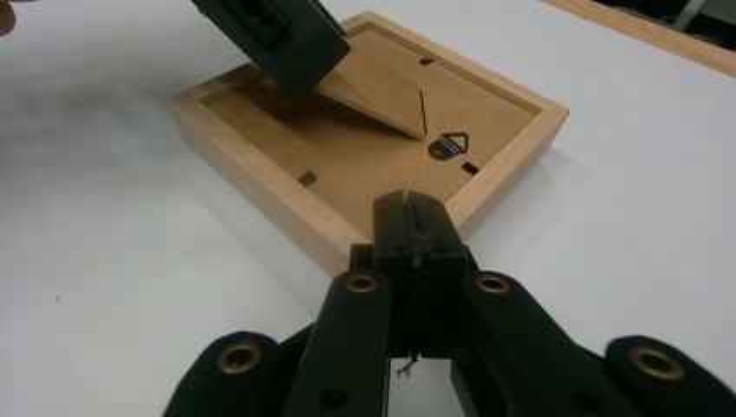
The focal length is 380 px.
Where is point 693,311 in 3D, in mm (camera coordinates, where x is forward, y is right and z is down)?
(139, 122, 38)

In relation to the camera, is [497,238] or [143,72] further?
[143,72]

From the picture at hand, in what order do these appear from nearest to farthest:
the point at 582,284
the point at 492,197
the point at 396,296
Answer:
the point at 396,296, the point at 492,197, the point at 582,284

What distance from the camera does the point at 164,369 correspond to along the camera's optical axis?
117 mm

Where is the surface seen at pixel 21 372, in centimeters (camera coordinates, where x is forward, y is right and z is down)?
(11.4, -10.5, 5.0)

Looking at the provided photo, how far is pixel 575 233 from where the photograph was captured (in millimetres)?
158

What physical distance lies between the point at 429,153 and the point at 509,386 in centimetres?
9.5

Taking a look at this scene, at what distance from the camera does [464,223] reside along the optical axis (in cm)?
10.8

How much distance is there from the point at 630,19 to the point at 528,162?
0.284 meters

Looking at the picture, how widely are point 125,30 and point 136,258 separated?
0.580ft

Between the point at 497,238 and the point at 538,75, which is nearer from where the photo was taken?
the point at 497,238

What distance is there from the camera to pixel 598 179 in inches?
7.03

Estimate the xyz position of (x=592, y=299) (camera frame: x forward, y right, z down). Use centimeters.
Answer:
(14.0, 8.5, 3.4)

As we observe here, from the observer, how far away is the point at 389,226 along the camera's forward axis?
0.085 metres

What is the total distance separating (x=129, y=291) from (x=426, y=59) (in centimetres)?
15.8

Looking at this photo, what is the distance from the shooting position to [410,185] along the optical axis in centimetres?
12.3

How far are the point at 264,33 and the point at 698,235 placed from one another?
191 mm

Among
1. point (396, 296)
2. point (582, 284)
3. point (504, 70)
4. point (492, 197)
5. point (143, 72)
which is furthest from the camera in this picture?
point (504, 70)

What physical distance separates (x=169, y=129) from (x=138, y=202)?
0.046 m

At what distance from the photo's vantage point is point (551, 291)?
0.141 meters

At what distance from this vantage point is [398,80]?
0.527 feet

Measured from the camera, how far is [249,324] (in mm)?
127
